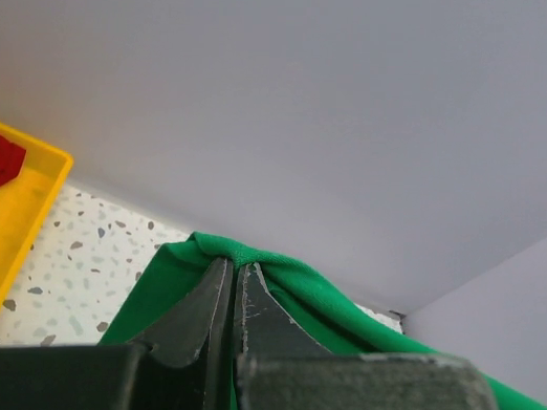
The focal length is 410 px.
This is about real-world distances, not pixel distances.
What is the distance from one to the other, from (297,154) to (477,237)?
0.488 m

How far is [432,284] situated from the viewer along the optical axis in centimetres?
106.3

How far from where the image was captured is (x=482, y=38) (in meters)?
0.605

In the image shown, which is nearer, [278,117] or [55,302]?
[55,302]

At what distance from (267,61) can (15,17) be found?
36.4cm

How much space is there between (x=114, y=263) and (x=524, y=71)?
73.8cm

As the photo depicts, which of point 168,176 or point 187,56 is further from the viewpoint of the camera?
point 168,176

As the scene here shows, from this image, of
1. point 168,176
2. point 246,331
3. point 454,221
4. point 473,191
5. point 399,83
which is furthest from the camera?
point 454,221

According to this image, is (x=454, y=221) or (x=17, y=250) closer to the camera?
(x=17, y=250)

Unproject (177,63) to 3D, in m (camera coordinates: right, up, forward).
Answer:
(-0.146, 0.216, 0.611)

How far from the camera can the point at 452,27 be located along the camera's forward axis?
59.2 centimetres

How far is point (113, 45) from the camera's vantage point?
1.924 ft

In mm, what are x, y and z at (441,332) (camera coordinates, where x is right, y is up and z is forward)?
(431, -328, 1065)

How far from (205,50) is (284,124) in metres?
0.180

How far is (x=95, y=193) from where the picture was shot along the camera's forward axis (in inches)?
29.71

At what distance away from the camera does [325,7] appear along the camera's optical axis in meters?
0.564

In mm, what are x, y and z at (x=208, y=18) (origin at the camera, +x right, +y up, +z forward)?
(-93, 264, 567)

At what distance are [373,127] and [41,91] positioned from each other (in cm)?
55.2

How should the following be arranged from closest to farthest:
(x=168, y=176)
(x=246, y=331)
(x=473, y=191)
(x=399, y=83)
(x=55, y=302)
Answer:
(x=246, y=331) < (x=55, y=302) < (x=399, y=83) < (x=168, y=176) < (x=473, y=191)

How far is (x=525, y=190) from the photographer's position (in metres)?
0.835

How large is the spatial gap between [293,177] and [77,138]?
1.303 ft

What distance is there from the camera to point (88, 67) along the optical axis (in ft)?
1.995

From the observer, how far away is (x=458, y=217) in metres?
0.887
